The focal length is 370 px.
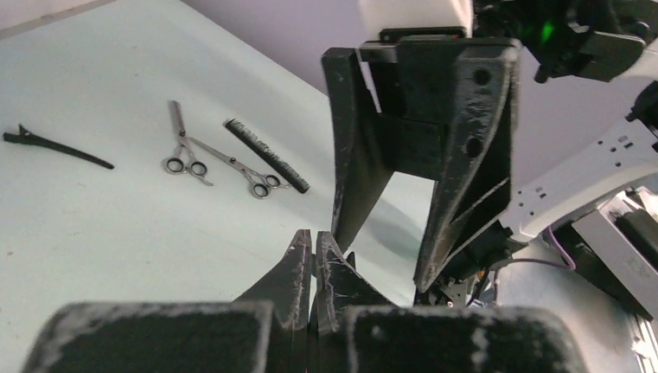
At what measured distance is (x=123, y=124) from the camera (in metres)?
0.515

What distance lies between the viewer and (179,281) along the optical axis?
421 millimetres

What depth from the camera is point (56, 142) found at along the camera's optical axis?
0.451 metres

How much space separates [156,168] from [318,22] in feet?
1.521

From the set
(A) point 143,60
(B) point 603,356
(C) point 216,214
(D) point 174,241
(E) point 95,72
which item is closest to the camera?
(D) point 174,241

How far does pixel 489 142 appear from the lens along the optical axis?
0.578 feet

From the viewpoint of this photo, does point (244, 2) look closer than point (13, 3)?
No

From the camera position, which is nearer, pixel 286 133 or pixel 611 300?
pixel 286 133

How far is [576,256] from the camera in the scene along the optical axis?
0.784m

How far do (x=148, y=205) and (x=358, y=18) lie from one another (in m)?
0.536

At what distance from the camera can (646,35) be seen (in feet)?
0.813

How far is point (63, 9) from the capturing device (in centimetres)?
59.7

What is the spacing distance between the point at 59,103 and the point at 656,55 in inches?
25.09

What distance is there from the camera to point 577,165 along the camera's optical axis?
46.2cm

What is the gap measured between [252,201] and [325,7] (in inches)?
17.43

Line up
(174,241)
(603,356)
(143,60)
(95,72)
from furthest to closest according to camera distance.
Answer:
(603,356) > (143,60) > (95,72) > (174,241)

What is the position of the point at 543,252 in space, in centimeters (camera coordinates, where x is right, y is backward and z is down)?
(45.3, -79.1, 13.9)

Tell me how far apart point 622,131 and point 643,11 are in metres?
0.241

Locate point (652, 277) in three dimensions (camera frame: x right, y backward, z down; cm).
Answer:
(62.3, -72.4, 17.5)

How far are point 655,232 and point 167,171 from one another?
36.73 inches

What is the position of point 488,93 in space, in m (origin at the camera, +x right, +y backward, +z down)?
(0.071, -0.168, -0.041)

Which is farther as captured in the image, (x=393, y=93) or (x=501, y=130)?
(x=393, y=93)

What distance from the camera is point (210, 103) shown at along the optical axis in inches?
24.47
